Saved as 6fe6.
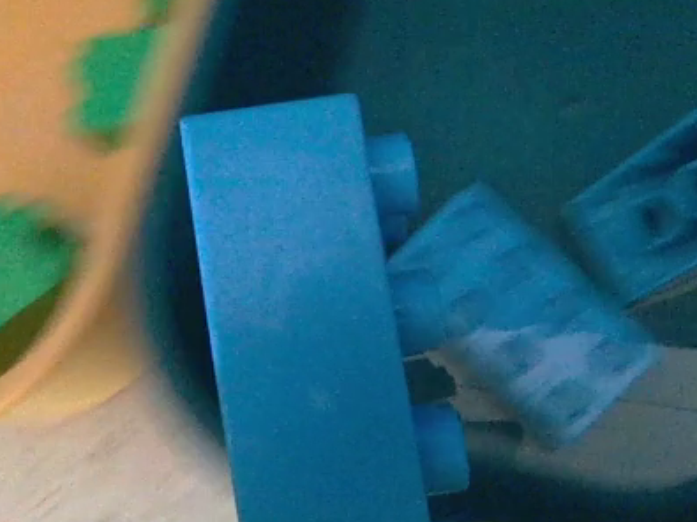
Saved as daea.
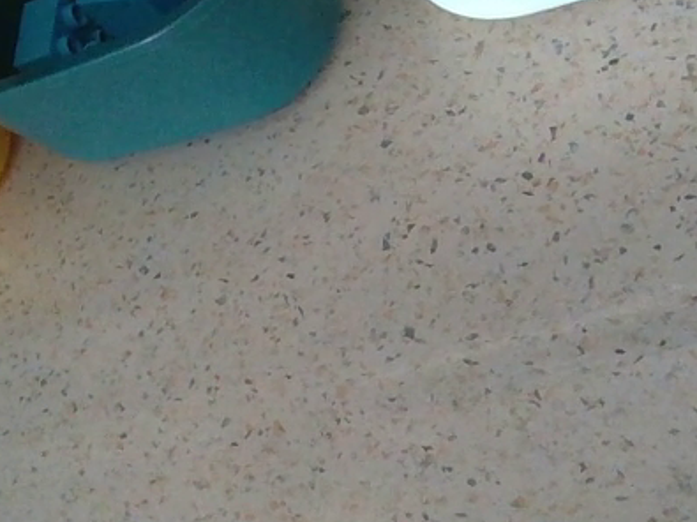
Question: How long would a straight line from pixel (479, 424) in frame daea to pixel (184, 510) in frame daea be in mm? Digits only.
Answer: 100

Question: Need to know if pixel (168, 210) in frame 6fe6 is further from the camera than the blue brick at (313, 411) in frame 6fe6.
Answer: Yes

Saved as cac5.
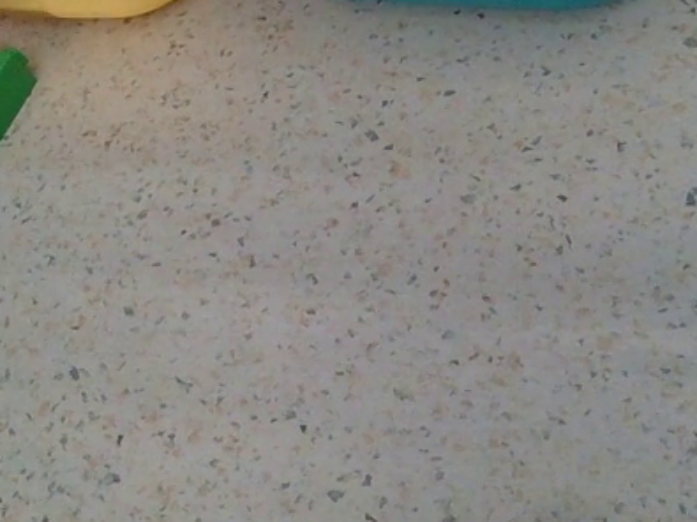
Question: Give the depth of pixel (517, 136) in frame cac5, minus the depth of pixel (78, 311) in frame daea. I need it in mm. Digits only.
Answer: -56

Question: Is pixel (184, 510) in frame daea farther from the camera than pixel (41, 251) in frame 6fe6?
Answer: Yes

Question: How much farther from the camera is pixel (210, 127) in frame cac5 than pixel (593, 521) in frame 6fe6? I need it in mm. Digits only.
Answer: 88

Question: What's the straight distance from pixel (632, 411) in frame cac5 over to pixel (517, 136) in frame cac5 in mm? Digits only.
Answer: 89

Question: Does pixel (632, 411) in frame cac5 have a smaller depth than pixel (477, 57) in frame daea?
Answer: Yes

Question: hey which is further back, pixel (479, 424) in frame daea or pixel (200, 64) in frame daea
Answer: pixel (200, 64) in frame daea

